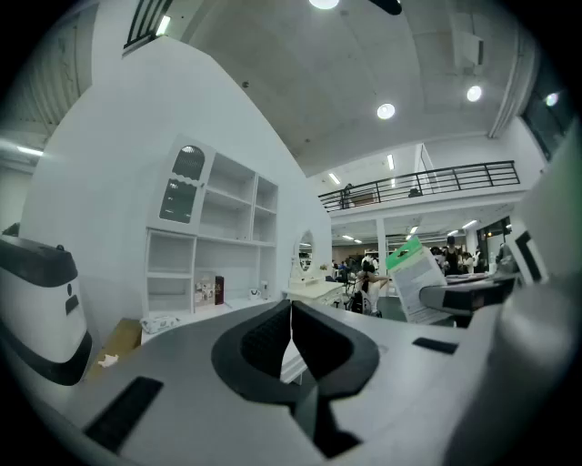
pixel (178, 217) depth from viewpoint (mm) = 684
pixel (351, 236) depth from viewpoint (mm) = 6317
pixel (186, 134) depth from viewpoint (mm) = 842
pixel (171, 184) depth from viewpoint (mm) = 651
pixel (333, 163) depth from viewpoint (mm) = 5255
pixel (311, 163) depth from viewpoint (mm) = 5718
